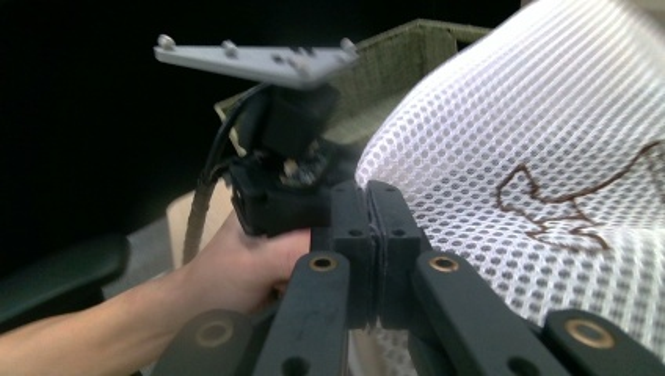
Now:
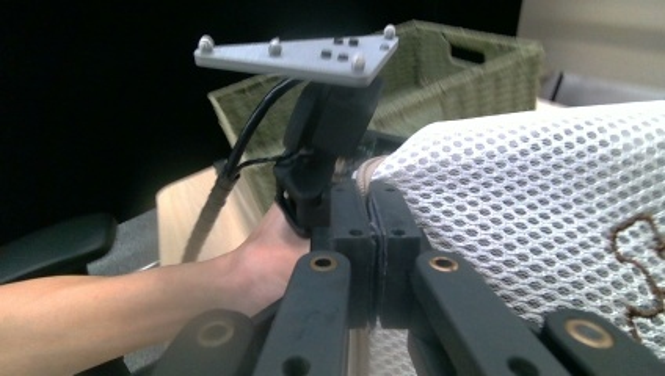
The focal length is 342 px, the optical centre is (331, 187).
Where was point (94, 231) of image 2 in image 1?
[107, 252]
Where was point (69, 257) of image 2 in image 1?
[84, 281]
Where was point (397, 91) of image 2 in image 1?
[403, 91]
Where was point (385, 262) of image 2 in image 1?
on the gripper
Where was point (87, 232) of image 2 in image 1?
[99, 254]
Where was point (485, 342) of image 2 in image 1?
on the gripper
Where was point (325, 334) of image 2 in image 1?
on the gripper
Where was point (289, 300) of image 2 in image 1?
on the gripper
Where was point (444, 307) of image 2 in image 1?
on the gripper
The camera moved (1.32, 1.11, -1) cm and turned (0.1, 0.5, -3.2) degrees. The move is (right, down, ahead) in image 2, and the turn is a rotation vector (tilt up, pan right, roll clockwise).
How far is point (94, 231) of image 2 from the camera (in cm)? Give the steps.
Same point in image 1: (107, 252)
Lens distortion: small
Without the rotation = (107, 252) rotated by (-0.1, -0.5, 3.2) degrees = (99, 240)
Shift in y = 240 - 231 = 9 px, too small to triangulate
Depth ≈ 41.9 cm
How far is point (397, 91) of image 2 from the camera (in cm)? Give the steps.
Same point in image 1: (403, 91)
Lens distortion: small
Without the rotation = (403, 91) rotated by (-0.1, -0.5, 3.2) degrees = (405, 96)
Shift in x = 405 - 397 = 8 px, too small to triangulate
Depth ≈ 63.9 cm
